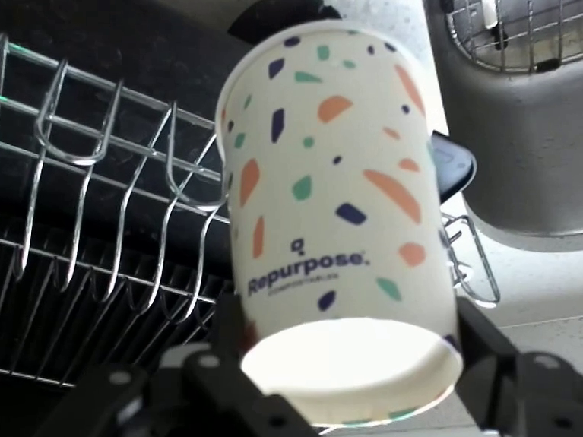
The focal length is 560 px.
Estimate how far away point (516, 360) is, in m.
0.124
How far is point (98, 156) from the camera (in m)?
0.207
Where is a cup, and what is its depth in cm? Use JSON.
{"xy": [344, 289], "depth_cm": 13.3}
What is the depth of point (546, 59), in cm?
57.4
